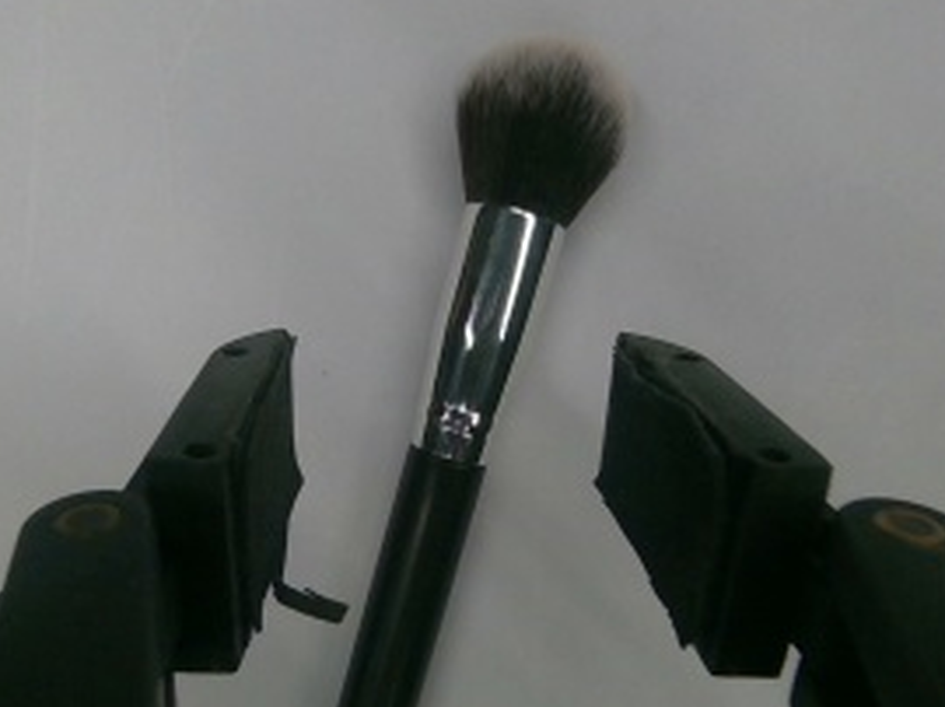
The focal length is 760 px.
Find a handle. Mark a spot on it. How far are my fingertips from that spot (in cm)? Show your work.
Where the fingertips would meet: at (451, 418), depth ≈ 11.2 cm
Handle: at (421, 544), depth ≈ 15.2 cm
Ahead = object depth − fingertip depth = 15.2 − 11.2 = 4.0 cm
Right of the fingertips ≈ -0.3 cm
Down from the fingertips ≈ 2.7 cm
Total distance = √(ahead² + right² + down²) = √(4.0² + (-0.3)² + 2.7²) = 4.8 cm
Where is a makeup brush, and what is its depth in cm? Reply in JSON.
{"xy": [537, 99], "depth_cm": 14.3}
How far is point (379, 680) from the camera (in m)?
0.153
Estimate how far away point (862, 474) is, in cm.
16.4
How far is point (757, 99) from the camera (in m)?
0.163
